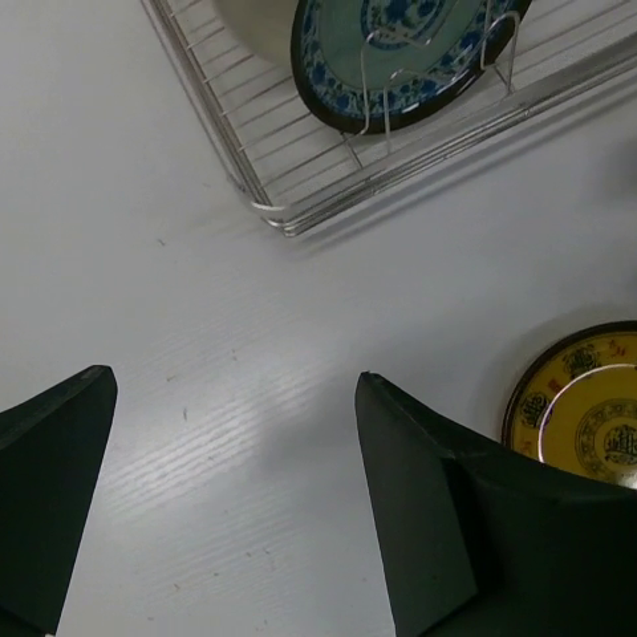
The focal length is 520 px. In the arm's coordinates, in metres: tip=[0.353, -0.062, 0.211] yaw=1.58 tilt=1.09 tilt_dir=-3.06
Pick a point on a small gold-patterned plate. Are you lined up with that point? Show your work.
Small gold-patterned plate: pixel (592, 408)
Going straight down, the gripper lands at: (285, 409)
Offset right in the picture ≈ 0.186 m
Offset up in the picture ≈ 0.000 m
Picture right, in the arm's axes = (cos(yaw), sin(yaw)) = (cos(1.58), sin(1.58)) = (-0.009, 1.000)
Picture up, in the arm's axes = (-sin(yaw), cos(yaw)) = (-1.000, -0.009)
Move = offset right × picture right + offset up × picture up = 0.186 × (-0.009, 1.000) + 0.000 × (-1.000, -0.009) = (-0.002, 0.186) m
New position = tip + move = (0.353, -0.062) + (-0.002, 0.186) = (0.351, 0.124) m
Length of the move = √((-0.002)² + 0.186²) = 0.186 m
Lined up (within 0.02 m)? 0.186 ≥ 0.02, so no
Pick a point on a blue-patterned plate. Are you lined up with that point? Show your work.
Blue-patterned plate: pixel (333, 29)
Going straight down, the gripper lands at: (285, 409)
Offset right in the picture ≈ 0.036 m
Offset up in the picture ≈ 0.206 m
Picture right, in the arm's axes = (cos(yaw), sin(yaw)) = (cos(1.58), sin(1.58)) = (-0.009, 1.000)
Picture up, in the arm's axes = (-sin(yaw), cos(yaw)) = (-1.000, -0.009)
Move = offset right × picture right + offset up × picture up = 0.036 × (-0.009, 1.000) + 0.206 × (-1.000, -0.009) = (-0.206, 0.034) m
New position = tip + move = (0.353, -0.062) + (-0.206, 0.034) = (0.147, -0.028) m
Length of the move = √((-0.206)² + 0.034²) = 0.209 m
Lined up (within 0.02 m)? 0.209 ≥ 0.02, so no
